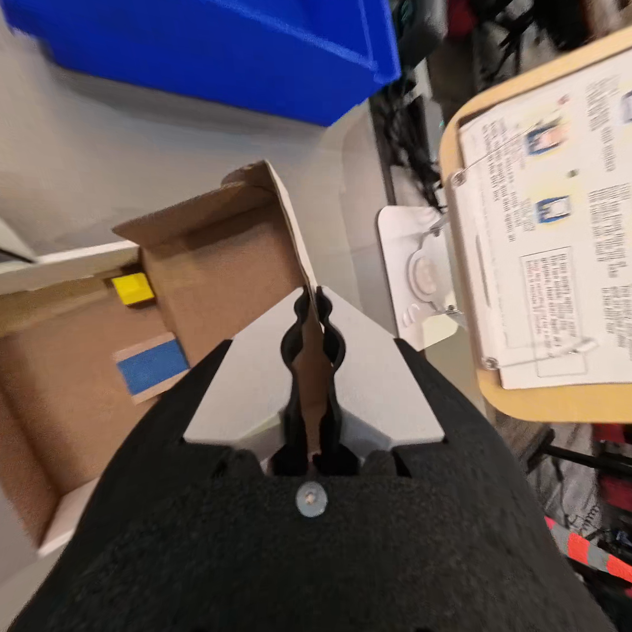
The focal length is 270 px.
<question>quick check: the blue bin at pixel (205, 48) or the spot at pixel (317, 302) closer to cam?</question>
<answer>The spot at pixel (317, 302)</answer>
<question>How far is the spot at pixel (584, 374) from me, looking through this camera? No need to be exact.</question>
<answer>26 cm</answer>
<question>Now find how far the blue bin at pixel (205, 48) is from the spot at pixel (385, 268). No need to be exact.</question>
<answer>30 cm</answer>
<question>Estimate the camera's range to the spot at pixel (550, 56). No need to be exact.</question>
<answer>291 cm</answer>
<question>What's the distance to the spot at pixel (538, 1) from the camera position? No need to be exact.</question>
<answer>175 cm</answer>
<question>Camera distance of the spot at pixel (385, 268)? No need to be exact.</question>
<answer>39 cm</answer>
